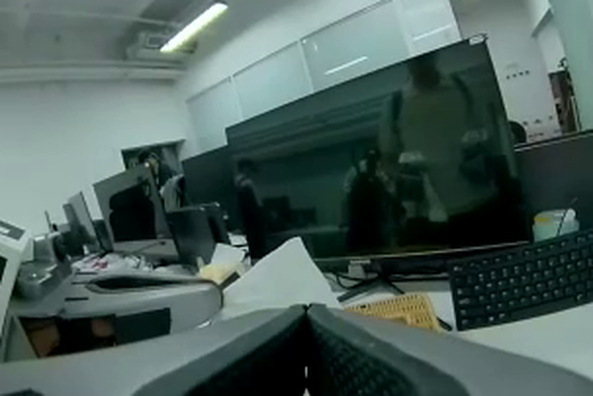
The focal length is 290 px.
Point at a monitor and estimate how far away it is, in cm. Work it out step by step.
Location: (394, 159)
Edges: (357, 78), (390, 256)
Span in the image = sqrt((390 - 357)**2 + (256 - 78)**2) = 181 px
Physical span ~ 34.2 cm
Depth = focal length * physical span / span in the image = 290 * 34.2 / 181 = 54.8 cm
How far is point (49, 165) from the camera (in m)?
2.99
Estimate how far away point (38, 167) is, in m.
2.87
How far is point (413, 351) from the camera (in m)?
0.07
